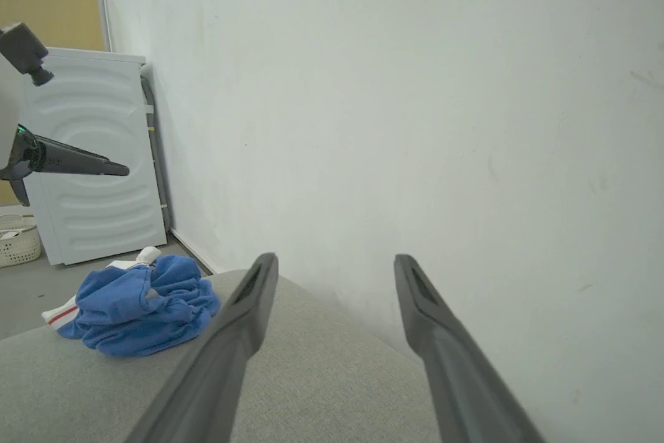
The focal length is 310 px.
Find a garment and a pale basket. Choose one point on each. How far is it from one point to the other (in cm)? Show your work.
Garment: at (139, 307), depth ≈ 30.8 cm
Pale basket: at (7, 240), depth ≈ 127.5 cm
Difference in the image plane ≈ 122.5 cm
Depth difference = 127.5 - 30.8 = 96.7 cm
Straight-line distance = sqrt(difference in the image plane^2 + depth difference^2) = sqrt(122.5^2 + 96.7^2) = 156.1 cm
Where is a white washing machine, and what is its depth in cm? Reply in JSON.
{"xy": [104, 214], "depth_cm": 135.5}
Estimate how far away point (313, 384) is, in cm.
32.0
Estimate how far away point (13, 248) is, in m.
1.299
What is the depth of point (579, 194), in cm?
28.5
